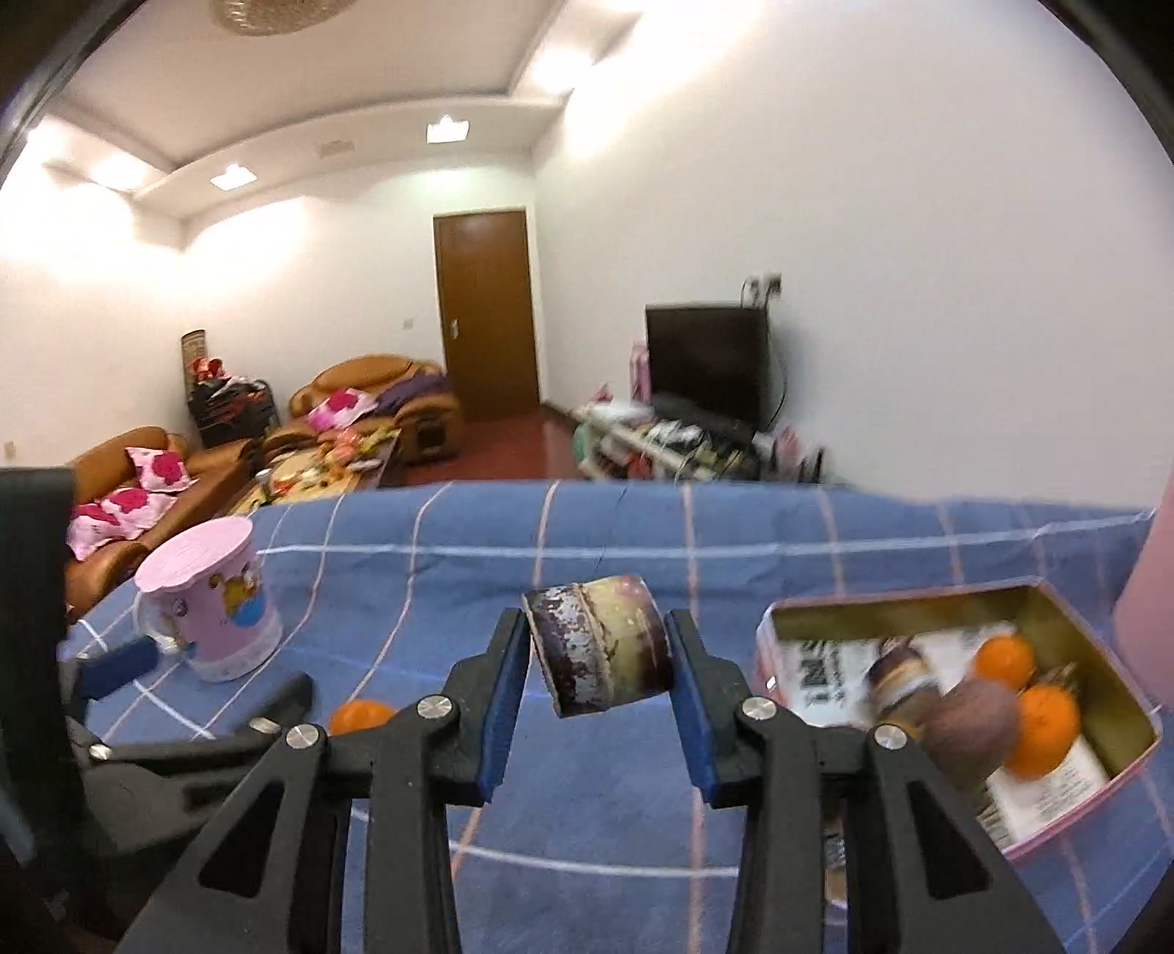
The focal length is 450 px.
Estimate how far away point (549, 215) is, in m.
3.354
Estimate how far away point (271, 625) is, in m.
0.243
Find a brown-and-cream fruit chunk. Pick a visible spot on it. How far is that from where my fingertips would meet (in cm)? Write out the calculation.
Where the fingertips would meet: at (595, 629), depth ≈ 12.9 cm
Brown-and-cream fruit chunk: at (602, 642), depth ≈ 9.5 cm
Ahead = object depth - fingertip depth = 9.5 - 12.9 = -3.4 cm
Right of the fingertips ≈ 0.1 cm
Down from the fingertips ≈ -0.7 cm
Distance = sqrt(ahead^2 + right^2 + down^2) = sqrt((-3.4)^2 + 0.1^2 + (-0.7)^2) = 3.5 cm
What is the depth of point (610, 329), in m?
2.771
